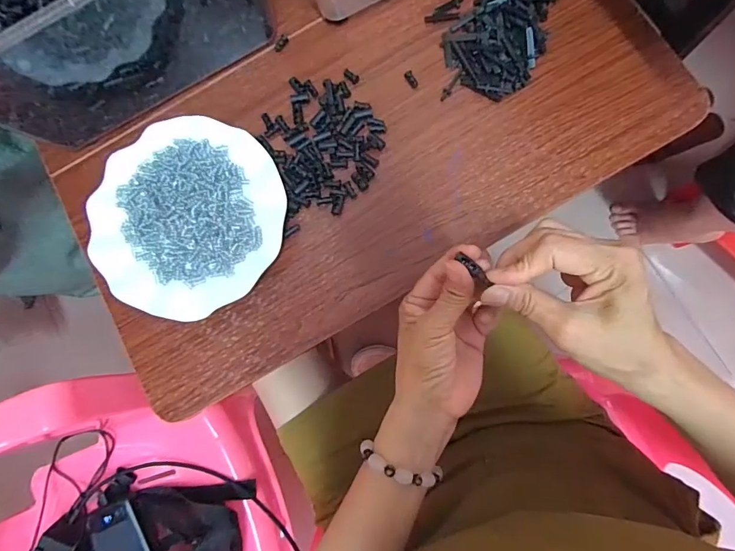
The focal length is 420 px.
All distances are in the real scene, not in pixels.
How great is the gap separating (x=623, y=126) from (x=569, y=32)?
0.102 meters

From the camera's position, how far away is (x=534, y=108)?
1.297 ft

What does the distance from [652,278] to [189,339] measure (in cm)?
90.9

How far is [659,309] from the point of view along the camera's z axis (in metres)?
0.894

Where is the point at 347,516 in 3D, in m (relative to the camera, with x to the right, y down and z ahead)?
(-0.015, 0.178, 0.311)

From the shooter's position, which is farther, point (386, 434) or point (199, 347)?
point (199, 347)

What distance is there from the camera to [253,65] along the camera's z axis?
0.429 metres

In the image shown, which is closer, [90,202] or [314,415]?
[90,202]

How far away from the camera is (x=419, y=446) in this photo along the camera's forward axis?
0.976ft

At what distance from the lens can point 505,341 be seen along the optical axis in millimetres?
450

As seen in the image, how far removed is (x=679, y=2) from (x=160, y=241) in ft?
1.821

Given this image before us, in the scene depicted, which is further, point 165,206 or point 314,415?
point 314,415

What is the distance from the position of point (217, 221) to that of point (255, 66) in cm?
17.0

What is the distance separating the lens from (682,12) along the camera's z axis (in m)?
0.418

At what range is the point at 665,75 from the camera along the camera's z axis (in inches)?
15.19

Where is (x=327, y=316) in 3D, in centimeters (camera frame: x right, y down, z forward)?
(-3.7, 3.7, 38.3)

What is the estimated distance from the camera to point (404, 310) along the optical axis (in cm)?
32.4

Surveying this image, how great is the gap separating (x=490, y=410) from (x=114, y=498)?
52.7 cm

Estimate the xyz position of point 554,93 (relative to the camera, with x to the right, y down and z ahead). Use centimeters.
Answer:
(17.4, -17.0, 39.4)

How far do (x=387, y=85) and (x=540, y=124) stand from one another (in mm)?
149

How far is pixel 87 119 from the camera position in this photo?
0.403 m
